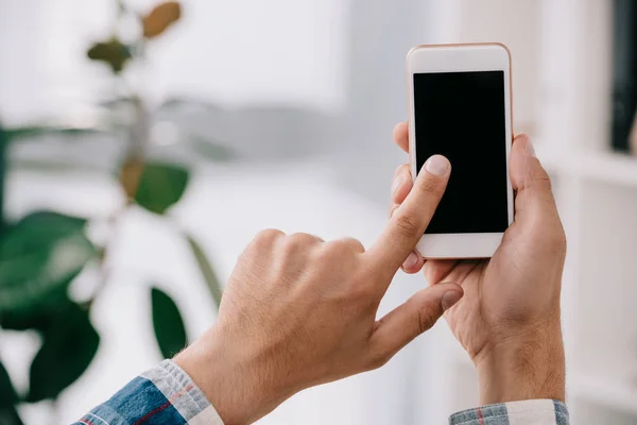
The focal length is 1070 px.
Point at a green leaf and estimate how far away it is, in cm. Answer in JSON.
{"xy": [63, 354], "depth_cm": 103.8}
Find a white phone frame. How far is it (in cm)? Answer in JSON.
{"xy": [460, 64], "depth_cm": 69.4}
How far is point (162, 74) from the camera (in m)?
1.354
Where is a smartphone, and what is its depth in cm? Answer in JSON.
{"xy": [466, 139], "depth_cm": 69.4}
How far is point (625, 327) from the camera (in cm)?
104.4
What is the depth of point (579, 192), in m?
1.002
